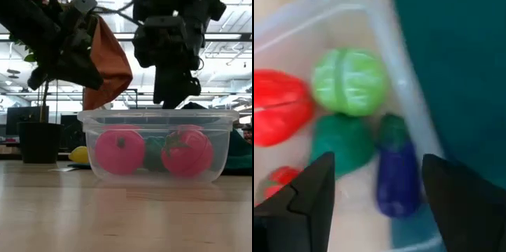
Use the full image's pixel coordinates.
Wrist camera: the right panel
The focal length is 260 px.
Query: Should you shift left or right to be lined up with the dark blue eggplant-shaped toy at (397, 177)? Format: JSON
Result: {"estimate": "right"}
Query: From the wrist cam's point of view, where is the light green ball at (348, 81) relative to the gripper's aim, horizontally and vertically (mm)? Format: JSON Positive means right and up.
Result: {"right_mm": -13, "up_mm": 22}
Query: Left or right: which way must the jaws travel to line up with the dark green toy at (341, 137)? Format: JSON
Result: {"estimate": "left"}
Query: How far must I push the gripper forward so the fingertips line up with the light green ball at (348, 81) (mm)? Format: JSON
Result: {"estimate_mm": 68}
Query: How far is the dark green toy at (341, 137) from where the picture was taken (mm)? Format: JSON
Result: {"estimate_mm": 173}
Query: how much further forward from the fingertips to the dark blue eggplant-shaped toy at (397, 177)
Report lengths in mm. Format: JSON
Result: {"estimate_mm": 54}
